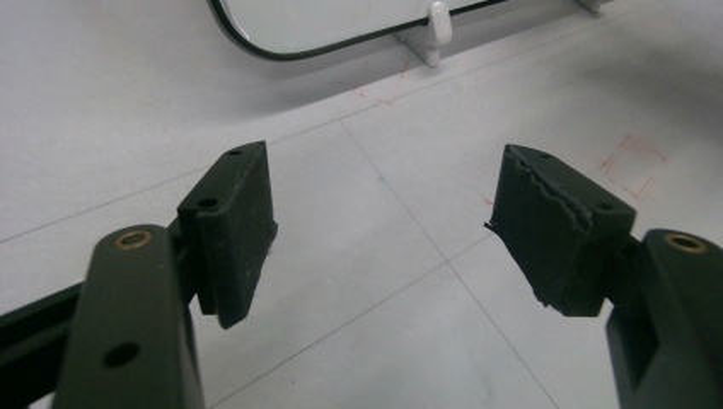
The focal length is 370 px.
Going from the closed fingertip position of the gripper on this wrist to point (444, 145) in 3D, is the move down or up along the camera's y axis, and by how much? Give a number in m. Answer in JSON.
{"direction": "up", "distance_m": 0.027}

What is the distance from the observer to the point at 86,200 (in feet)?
0.506

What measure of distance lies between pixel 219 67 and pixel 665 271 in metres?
0.214

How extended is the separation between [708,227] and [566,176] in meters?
0.170

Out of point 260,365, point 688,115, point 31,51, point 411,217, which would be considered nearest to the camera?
point 260,365

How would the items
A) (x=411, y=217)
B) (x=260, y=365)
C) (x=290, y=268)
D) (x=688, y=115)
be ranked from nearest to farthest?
(x=260, y=365) → (x=290, y=268) → (x=411, y=217) → (x=688, y=115)

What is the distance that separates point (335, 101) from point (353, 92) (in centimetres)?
1.3

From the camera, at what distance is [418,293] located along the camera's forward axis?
153mm

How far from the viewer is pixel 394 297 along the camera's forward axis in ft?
0.494

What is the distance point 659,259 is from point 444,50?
0.207 metres

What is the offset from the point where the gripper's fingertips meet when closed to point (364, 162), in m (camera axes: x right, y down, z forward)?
(-0.004, -0.016, 0.077)

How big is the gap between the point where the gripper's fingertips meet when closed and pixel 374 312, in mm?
61

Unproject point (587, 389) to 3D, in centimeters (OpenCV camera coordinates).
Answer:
(8.7, 7.1, 14.2)

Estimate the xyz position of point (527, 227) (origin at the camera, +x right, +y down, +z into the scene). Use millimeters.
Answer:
(43, 6, 95)

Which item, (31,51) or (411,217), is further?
(31,51)

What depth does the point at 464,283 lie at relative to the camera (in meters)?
0.158

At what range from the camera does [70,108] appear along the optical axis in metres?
0.178

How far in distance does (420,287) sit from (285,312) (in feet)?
0.182

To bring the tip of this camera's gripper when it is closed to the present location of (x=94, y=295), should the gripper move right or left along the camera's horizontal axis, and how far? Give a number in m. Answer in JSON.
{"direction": "left", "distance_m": 0.049}

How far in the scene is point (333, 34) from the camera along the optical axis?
0.185m

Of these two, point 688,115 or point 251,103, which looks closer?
point 251,103

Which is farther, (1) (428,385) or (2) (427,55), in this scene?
(2) (427,55)

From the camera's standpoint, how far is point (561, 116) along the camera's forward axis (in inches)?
8.77

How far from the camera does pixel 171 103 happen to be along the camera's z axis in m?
0.188

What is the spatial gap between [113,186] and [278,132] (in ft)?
0.253

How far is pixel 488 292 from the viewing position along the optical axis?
0.516ft

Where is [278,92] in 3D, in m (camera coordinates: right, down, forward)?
(-0.045, -0.061, 0.201)
